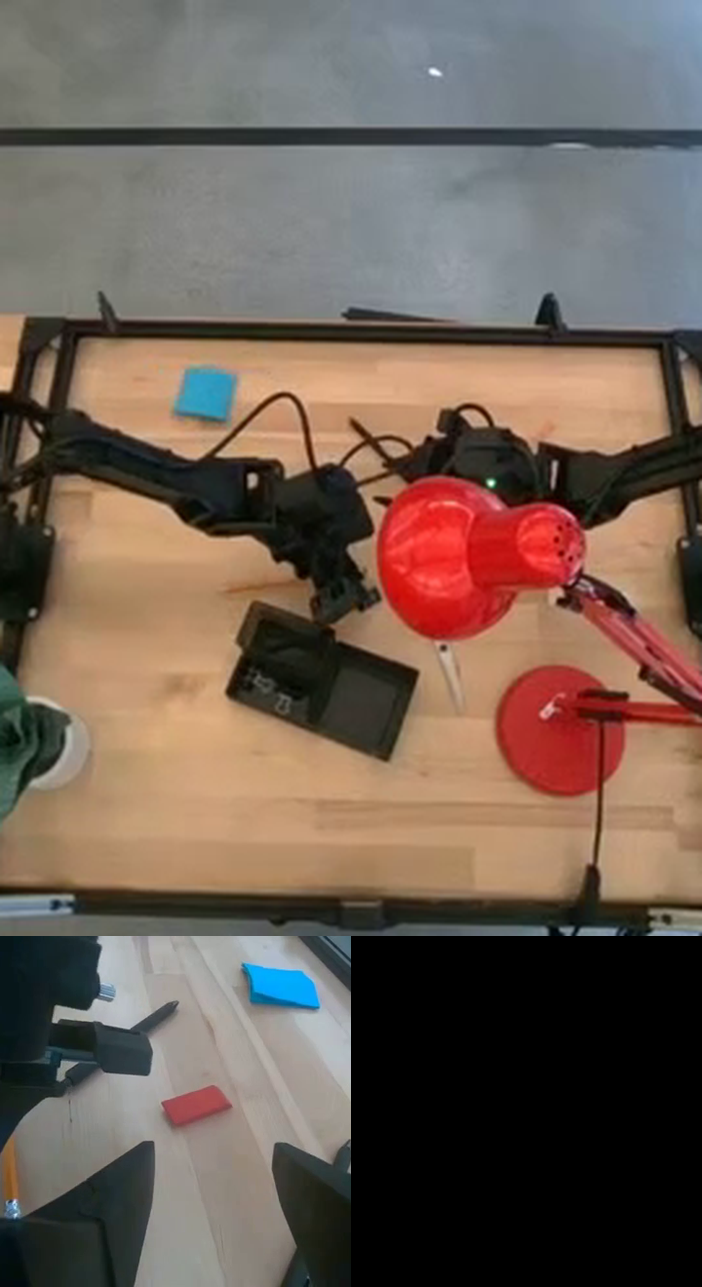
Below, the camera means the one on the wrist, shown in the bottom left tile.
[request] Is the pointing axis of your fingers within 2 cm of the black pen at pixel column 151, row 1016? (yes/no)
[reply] No.
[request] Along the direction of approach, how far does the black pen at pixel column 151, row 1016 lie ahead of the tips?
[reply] 19.6 cm.
